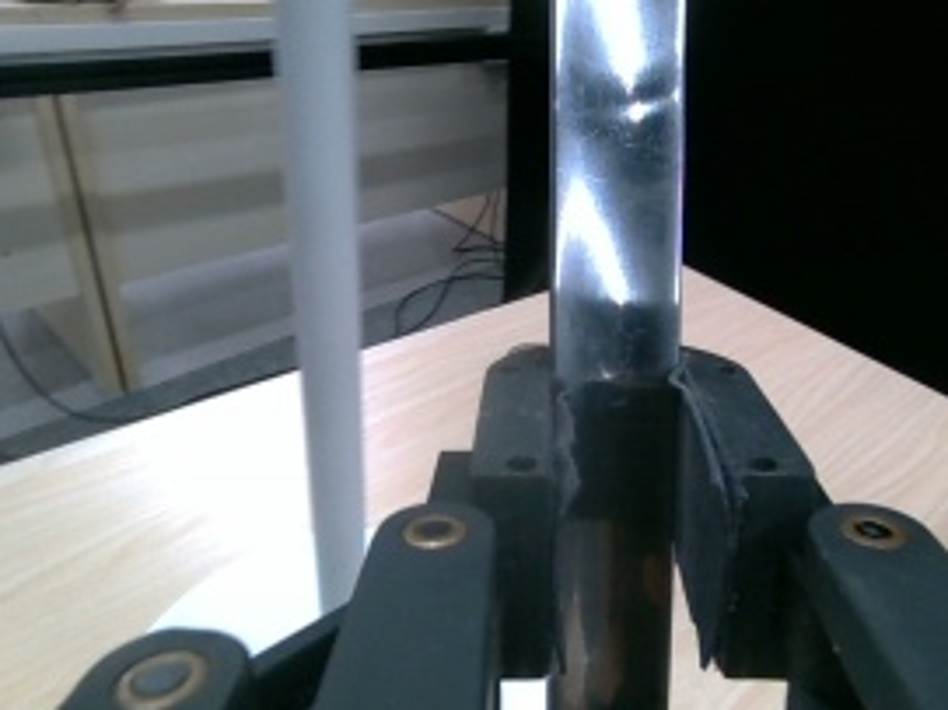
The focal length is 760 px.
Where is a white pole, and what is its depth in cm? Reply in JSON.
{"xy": [330, 473], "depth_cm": 25.3}
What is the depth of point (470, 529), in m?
0.071
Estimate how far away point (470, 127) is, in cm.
195.3
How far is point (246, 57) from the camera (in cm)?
114.7
